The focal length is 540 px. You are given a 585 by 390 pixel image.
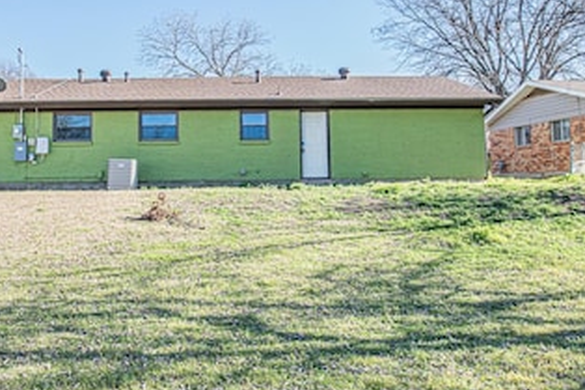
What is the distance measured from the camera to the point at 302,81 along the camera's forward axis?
1682 cm

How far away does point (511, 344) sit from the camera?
364cm

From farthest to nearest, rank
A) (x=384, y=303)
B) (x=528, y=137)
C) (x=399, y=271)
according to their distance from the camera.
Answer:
(x=528, y=137) > (x=399, y=271) > (x=384, y=303)

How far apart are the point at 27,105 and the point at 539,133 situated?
1870cm

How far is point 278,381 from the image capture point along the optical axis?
2.92m

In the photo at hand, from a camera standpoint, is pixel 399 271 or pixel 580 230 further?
pixel 580 230

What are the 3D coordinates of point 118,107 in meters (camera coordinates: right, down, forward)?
(-4.70, -2.36, 13.92)

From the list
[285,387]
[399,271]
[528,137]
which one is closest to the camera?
[285,387]

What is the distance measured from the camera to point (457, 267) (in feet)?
18.4

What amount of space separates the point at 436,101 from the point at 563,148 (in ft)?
25.7

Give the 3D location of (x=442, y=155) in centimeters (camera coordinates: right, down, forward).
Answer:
(403, -115, 1545)

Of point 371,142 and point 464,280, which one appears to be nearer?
point 464,280

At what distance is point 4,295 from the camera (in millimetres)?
4293

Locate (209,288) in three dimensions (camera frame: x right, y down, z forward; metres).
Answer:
(-0.73, 0.78, 4.66)

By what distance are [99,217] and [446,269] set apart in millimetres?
5269

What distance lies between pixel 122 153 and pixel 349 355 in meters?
12.1

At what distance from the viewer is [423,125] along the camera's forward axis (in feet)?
50.5

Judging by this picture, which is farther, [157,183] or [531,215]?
[157,183]

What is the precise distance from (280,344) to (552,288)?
106 inches

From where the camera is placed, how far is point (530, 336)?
3.79 meters

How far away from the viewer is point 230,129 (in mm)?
14628

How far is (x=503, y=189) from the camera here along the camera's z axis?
10.2 meters

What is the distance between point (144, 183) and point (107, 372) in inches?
462
